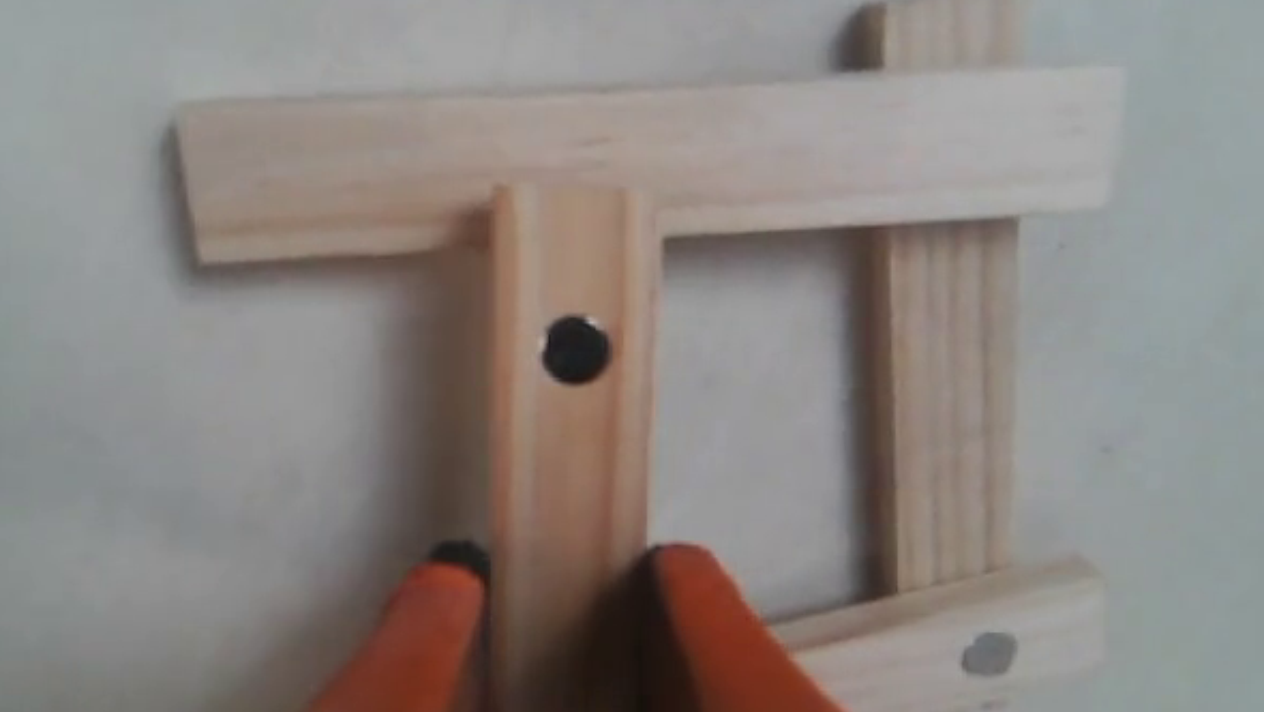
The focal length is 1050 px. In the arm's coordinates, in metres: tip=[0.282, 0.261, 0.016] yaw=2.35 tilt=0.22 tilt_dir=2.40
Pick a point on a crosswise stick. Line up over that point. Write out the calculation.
Crosswise stick: pixel (643, 161)
Going straight down, the gripper lands at: (570, 620)
Gap right in the picture ≈ 0.011 m
Gap up in the picture ≈ 0.050 m
Picture right, in the arm's axes = (cos(yaw), sin(yaw)) = (cos(2.35), sin(2.35)) = (-0.703, 0.711)
Picture up, in the arm's axes = (-sin(yaw), cos(yaw)) = (-0.711, -0.703)
Move = gap right × picture right + gap up × picture up = 0.011 × (-0.703, 0.711) + 0.050 × (-0.711, -0.703) = (-0.043, -0.027) m
Target = tip + move = (0.282, 0.261) + (-0.043, -0.027) = (0.239, 0.234) m
Distance to move = √((-0.043)² + (-0.027)²) = 0.051 m
Lined up before moving (within 0.02 m)? 0.051 ≥ 0.02, so no
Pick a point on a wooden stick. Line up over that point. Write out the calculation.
Wooden stick: pixel (575, 406)
Going straight down, the gripper lands at: (570, 620)
Gap right in the picture ≈ -0.002 m
Gap up in the picture ≈ 0.028 m
Picture right, in the arm's axes = (cos(yaw), sin(yaw)) = (cos(2.35), sin(2.35)) = (-0.703, 0.711)
Picture up, in the arm's axes = (-sin(yaw), cos(yaw)) = (-0.711, -0.703)
Move = gap right × picture right + gap up × picture up = -0.002 × (-0.703, 0.711) + 0.028 × (-0.711, -0.703) = (-0.019, -0.021) m
Target = tip + move = (0.282, 0.261) + (-0.019, -0.021) = (0.263, 0.240) m
Distance to move = √((-0.019)² + (-0.021)²) = 0.028 m
Lined up before moving (within 0.02 m)? 0.028 ≥ 0.02, so no
